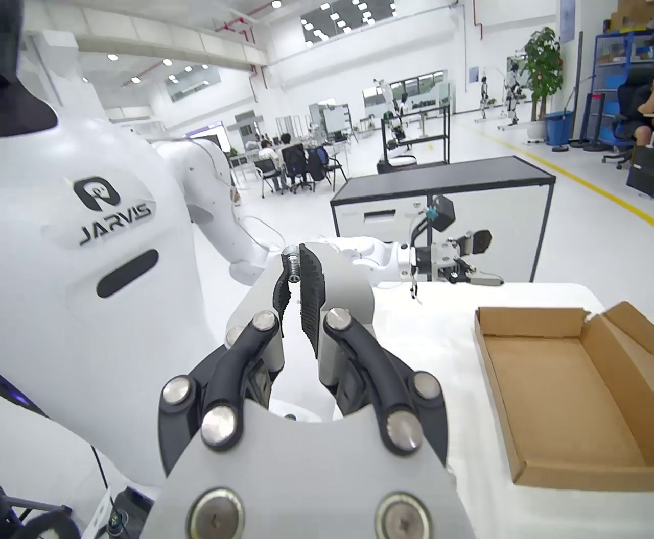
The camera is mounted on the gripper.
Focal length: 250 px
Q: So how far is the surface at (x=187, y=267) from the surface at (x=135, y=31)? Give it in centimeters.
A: 634 centimeters
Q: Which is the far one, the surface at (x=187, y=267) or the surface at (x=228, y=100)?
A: The surface at (x=228, y=100)
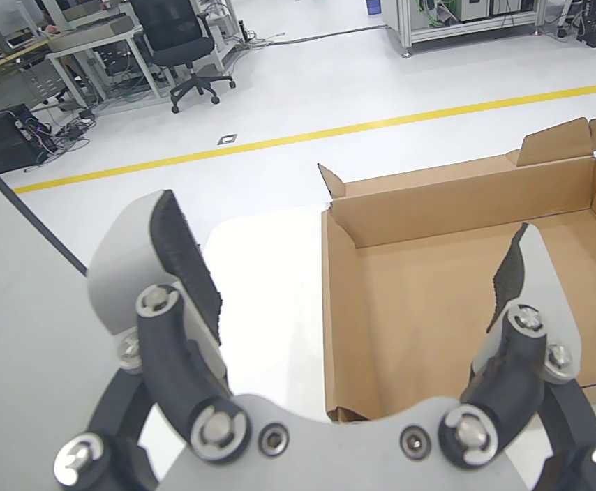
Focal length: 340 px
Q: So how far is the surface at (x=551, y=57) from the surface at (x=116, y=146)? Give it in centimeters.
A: 344 centimeters
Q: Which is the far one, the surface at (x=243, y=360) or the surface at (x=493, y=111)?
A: The surface at (x=493, y=111)
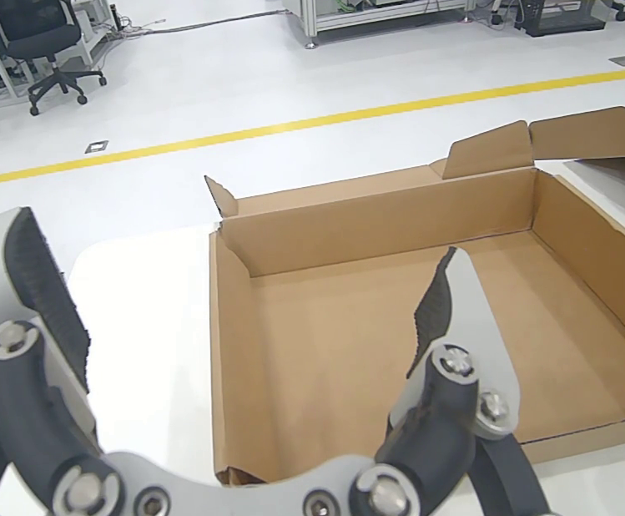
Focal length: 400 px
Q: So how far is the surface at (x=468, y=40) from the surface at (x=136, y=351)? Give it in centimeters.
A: 305 centimeters
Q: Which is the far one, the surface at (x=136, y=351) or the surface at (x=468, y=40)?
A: The surface at (x=468, y=40)
